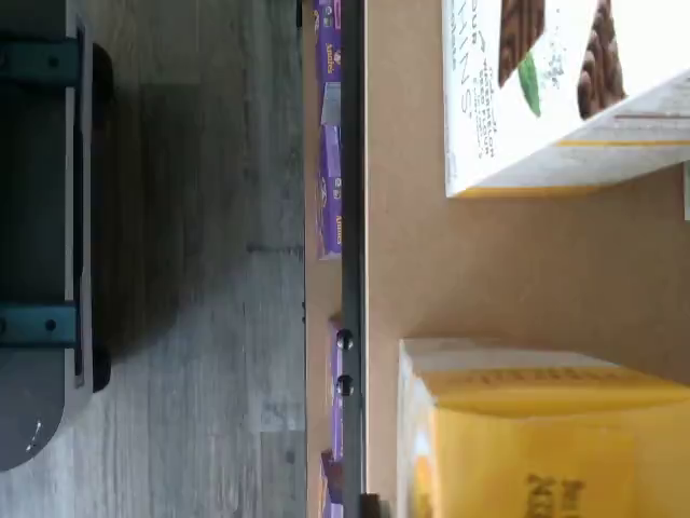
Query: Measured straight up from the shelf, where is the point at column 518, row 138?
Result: 7.8 centimetres
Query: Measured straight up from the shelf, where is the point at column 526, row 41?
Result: 8.8 centimetres
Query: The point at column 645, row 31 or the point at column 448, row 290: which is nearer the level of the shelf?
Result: the point at column 448, row 290
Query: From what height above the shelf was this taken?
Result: 23.8 centimetres
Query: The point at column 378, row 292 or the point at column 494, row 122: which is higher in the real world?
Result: the point at column 494, row 122
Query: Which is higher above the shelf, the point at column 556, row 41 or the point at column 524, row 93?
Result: the point at column 556, row 41
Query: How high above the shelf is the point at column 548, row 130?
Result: 9.6 centimetres
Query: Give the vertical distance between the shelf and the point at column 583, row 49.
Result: 11.6 centimetres
